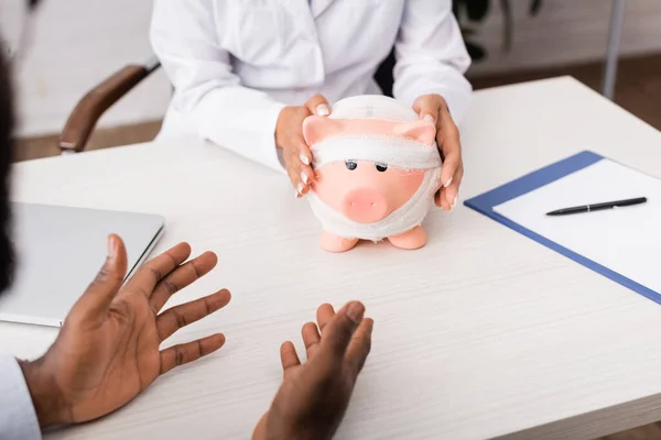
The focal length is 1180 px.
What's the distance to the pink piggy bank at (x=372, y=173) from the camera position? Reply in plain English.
The camera is 4.5 feet from the pink piggy bank at (x=372, y=173).
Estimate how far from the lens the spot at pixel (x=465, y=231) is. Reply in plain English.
5.0 feet or so.
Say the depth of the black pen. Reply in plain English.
Depth: 5.0 feet.
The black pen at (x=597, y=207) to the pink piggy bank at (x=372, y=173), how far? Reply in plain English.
I get 1.1 feet.
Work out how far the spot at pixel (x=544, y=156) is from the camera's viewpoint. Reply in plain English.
Close to 5.5 feet.
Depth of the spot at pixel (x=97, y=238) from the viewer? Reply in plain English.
I'd estimate 4.9 feet.
